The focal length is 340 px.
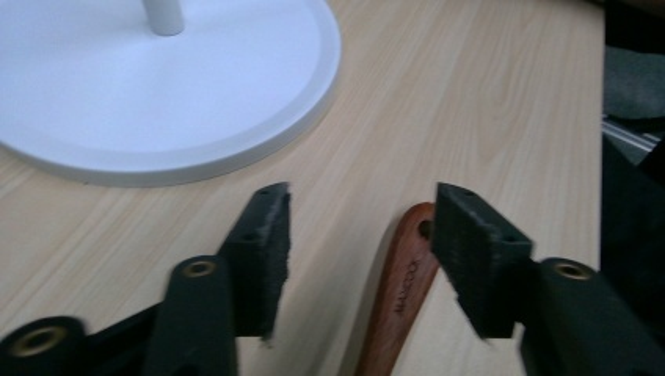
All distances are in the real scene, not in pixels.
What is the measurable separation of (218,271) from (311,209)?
100 mm

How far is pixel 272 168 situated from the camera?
175mm

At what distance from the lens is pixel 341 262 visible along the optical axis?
6.10 inches

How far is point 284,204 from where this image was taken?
0.096 metres

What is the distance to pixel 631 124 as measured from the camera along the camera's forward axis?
1.059 meters

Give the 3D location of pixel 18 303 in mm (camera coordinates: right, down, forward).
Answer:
(-120, 44, 129)

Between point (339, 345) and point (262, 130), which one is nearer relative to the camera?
point (339, 345)

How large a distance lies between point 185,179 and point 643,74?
5.980ft

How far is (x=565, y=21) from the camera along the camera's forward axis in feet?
0.944

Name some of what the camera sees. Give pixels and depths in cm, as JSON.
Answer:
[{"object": "brown wooden handle", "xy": [400, 293], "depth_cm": 13.7}]

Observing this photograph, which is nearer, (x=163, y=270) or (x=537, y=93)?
(x=163, y=270)

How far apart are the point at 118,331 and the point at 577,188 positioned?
0.229 m

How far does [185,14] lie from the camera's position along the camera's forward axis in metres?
0.210

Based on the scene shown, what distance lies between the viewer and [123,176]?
152 mm

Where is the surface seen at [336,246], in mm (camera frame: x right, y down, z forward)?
(2, 27, 159)

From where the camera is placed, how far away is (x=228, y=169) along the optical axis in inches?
6.61

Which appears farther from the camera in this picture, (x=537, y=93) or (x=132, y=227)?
(x=537, y=93)

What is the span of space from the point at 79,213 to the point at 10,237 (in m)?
0.025
